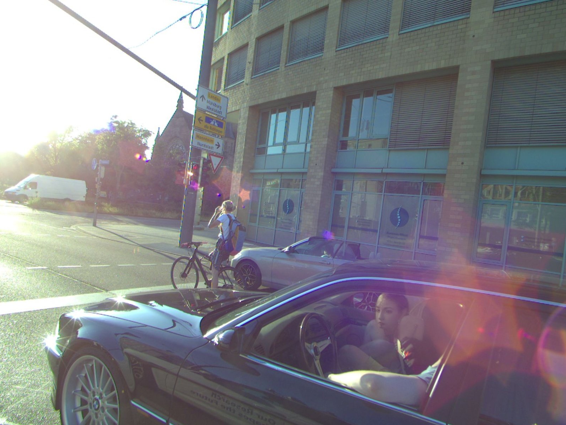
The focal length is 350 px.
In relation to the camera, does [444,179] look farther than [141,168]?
No

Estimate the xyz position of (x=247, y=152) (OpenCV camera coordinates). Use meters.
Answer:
(-1.88, -3.06, 18.53)

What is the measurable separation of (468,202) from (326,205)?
538 centimetres

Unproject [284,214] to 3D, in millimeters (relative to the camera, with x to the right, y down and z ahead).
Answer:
(72, 118, 16787)

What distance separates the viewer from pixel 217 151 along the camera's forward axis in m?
13.9

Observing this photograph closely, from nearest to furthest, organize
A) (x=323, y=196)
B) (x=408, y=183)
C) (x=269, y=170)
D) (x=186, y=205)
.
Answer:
(x=408, y=183) → (x=323, y=196) → (x=269, y=170) → (x=186, y=205)

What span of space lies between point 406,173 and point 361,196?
207 centimetres

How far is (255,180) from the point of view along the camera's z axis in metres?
18.9

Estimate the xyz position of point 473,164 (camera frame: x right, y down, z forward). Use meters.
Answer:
(5.86, -1.42, 11.07)

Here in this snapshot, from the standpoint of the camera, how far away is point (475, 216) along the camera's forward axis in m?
11.4

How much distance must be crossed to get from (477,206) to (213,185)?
53.7 meters

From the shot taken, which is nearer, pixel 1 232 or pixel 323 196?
pixel 1 232

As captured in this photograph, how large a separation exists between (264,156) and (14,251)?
12101 mm

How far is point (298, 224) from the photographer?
1612cm

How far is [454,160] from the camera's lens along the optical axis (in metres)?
11.4

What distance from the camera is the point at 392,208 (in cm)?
1325

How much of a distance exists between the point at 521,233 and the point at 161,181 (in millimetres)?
50878

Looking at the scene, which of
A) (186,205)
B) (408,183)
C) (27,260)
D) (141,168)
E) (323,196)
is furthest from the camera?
(186,205)

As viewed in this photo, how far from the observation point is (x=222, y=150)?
14.1 meters

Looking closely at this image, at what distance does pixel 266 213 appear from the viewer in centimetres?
1779

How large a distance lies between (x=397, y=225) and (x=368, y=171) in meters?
2.25

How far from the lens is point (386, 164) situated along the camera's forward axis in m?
13.5

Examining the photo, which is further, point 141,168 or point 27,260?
point 141,168
